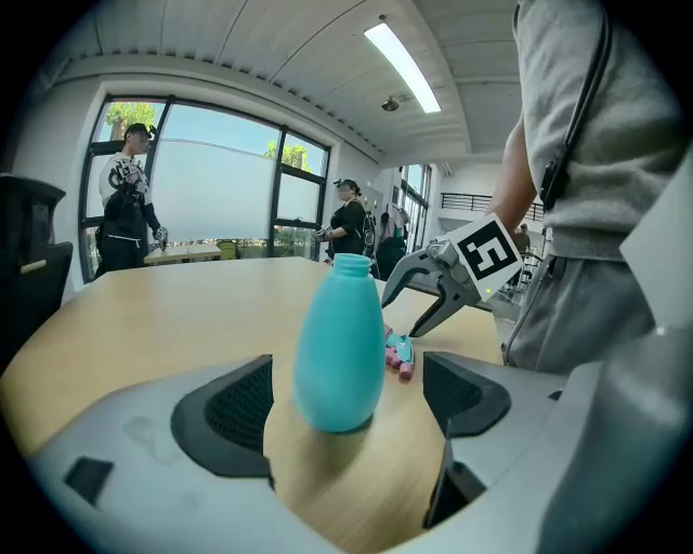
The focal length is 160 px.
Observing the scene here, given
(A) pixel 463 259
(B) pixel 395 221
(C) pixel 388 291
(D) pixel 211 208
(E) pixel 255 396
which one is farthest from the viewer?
(B) pixel 395 221

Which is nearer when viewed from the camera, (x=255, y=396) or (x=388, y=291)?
(x=255, y=396)

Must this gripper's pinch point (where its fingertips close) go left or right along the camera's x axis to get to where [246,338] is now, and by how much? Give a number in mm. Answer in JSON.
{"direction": "left", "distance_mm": 178}

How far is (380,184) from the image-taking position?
3598mm

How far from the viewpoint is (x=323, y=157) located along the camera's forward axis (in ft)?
8.699

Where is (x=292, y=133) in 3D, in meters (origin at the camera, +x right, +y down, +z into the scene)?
(-0.934, -2.315, 2.077)

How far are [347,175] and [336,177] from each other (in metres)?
0.284

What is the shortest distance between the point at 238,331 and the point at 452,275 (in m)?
0.342

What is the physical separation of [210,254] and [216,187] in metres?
1.342

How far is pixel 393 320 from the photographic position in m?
0.355

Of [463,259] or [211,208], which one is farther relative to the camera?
[211,208]

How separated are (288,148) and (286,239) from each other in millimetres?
1520

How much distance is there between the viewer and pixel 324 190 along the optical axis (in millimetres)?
2822

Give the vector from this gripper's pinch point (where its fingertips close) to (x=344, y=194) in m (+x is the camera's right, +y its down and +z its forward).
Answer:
(-0.071, -0.988, 1.645)

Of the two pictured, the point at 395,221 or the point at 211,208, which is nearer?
the point at 211,208

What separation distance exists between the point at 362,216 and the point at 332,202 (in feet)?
4.276

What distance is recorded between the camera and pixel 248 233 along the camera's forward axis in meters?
2.162

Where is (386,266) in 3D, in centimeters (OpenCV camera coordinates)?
(61.1, -15.4, 276.0)

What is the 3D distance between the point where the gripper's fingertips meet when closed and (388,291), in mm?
153

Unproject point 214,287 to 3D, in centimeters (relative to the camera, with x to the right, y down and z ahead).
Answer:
(-38.7, 3.3, 38.9)

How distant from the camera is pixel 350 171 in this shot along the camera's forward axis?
111.72 inches

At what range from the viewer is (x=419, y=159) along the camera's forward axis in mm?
2680

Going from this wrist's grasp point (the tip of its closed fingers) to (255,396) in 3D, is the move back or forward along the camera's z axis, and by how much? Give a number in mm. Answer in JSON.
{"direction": "back", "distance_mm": 47}

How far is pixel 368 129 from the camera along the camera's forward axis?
7.621ft

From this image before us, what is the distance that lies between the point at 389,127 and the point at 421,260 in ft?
10.578

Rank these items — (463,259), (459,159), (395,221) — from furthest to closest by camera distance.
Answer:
(395,221) > (459,159) > (463,259)

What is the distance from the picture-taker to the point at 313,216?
2891mm
